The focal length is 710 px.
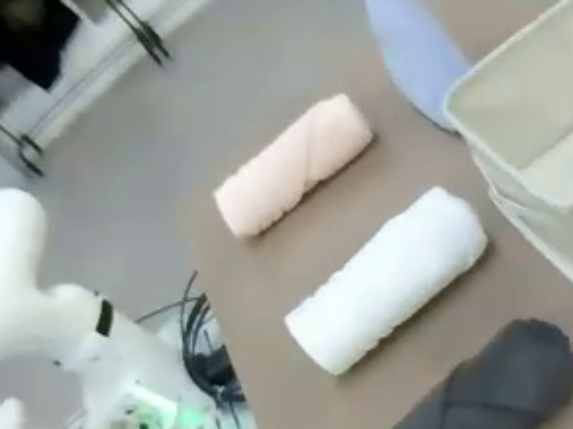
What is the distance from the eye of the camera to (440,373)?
2.103 feet

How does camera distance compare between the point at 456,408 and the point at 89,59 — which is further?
the point at 89,59

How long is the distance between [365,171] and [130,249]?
7.323ft

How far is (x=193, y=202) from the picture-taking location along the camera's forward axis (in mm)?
1105

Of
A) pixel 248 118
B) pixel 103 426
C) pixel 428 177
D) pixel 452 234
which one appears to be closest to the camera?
pixel 452 234

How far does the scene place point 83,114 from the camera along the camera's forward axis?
14.631ft

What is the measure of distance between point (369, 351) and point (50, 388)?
242.3 centimetres

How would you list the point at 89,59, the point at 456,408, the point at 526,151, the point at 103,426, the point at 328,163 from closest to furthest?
the point at 456,408, the point at 526,151, the point at 328,163, the point at 103,426, the point at 89,59

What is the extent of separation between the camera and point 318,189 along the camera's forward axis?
3.049 ft

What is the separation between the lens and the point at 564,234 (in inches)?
22.13

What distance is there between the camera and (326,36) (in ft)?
10.280

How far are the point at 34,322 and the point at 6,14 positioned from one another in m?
3.506

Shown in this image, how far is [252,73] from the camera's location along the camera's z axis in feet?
10.952

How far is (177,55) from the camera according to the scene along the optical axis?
410.8cm

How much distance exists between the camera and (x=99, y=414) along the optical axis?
102.0cm

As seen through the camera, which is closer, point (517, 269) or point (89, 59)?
point (517, 269)

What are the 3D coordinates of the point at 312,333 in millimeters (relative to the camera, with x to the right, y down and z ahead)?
(24, 114, 674)

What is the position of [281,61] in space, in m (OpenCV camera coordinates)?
(-0.032, -0.704, 3.238)

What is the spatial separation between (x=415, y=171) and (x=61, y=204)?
10.717 feet

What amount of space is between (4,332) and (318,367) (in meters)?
0.393

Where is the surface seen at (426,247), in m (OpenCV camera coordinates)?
(0.131, 0.031, 0.657)

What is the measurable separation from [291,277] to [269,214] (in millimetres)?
100

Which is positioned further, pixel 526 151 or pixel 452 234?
pixel 526 151
